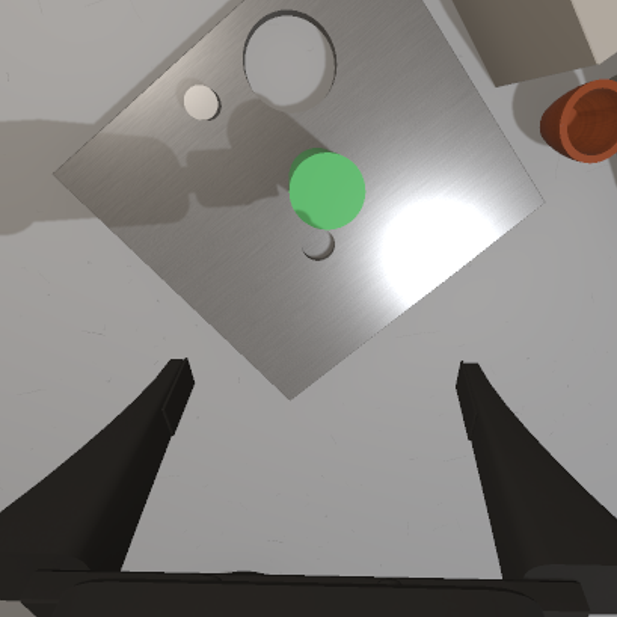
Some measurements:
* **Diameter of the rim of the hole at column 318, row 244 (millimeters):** 21
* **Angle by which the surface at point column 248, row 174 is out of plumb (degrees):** 90
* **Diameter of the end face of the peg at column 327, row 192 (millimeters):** 34
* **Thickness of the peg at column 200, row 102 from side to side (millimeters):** 17
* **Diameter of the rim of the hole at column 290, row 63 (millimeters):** 51
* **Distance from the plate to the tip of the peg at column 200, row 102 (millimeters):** 13
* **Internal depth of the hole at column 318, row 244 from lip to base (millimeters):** 6
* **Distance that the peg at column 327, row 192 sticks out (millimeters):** 70
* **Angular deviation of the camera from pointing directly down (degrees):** 22
